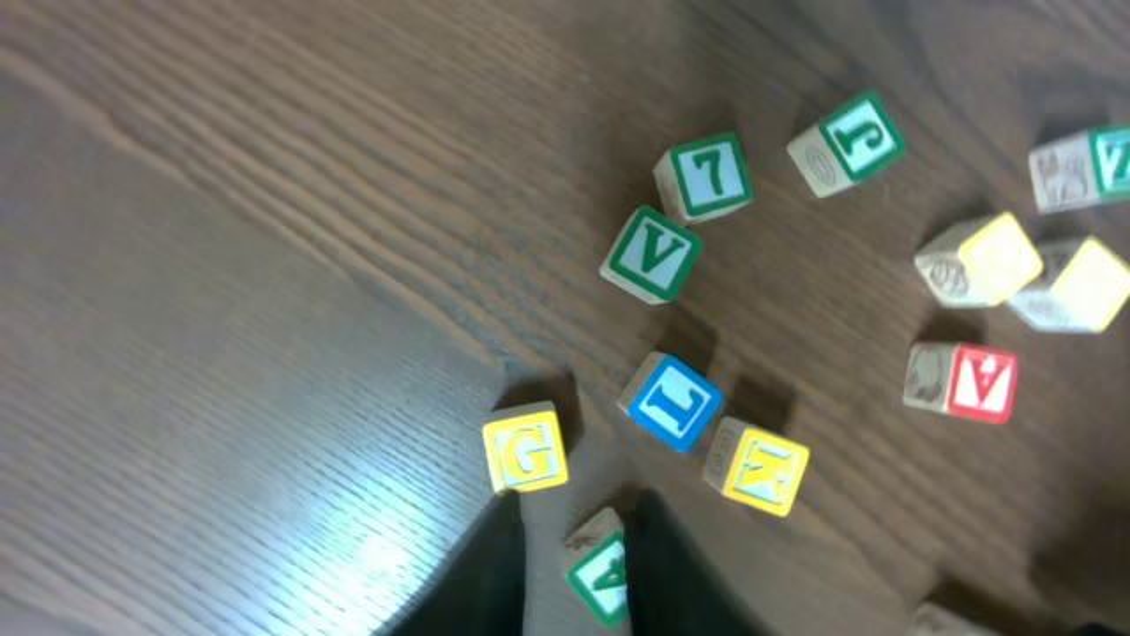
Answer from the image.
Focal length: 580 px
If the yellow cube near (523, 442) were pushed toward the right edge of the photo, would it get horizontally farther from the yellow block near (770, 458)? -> No
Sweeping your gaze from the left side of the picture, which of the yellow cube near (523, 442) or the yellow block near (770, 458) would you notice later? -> The yellow block
